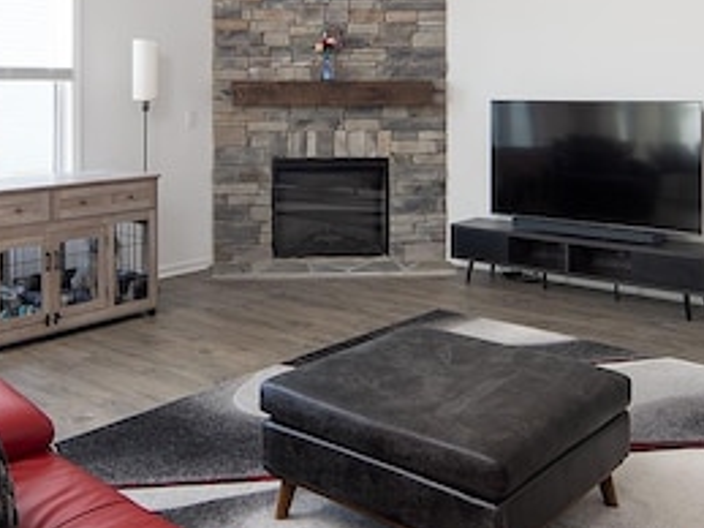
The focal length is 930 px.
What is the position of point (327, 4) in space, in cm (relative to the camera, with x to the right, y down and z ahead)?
(-18, -191, 672)

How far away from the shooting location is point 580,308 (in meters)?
5.76

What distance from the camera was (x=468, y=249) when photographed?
6.56 meters

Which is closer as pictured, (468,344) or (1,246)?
(468,344)

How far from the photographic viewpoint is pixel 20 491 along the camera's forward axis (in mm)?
2061

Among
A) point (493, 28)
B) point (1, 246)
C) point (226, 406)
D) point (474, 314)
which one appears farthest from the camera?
point (493, 28)

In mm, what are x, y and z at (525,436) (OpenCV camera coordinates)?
(447, 440, 2457)

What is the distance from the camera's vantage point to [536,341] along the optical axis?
4959mm

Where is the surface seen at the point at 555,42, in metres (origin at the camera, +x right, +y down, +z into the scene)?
(1.41, -1.54, 6.38)

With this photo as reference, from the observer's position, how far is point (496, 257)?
6421 millimetres

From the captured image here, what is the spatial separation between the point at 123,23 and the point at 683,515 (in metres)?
4.65

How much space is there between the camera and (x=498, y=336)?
199 inches

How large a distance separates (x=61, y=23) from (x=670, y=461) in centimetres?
439

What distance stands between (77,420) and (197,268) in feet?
10.1

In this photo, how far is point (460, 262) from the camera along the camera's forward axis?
707cm

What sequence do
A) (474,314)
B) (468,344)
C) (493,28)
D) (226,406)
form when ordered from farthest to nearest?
(493,28), (474,314), (226,406), (468,344)

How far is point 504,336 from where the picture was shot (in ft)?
16.6

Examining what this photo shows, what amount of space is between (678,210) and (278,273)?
277cm

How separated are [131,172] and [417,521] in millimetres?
4116

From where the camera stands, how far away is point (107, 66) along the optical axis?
601cm

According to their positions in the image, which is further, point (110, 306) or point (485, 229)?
point (485, 229)

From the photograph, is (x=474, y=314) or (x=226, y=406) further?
(x=474, y=314)

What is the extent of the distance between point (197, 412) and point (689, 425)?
6.42ft
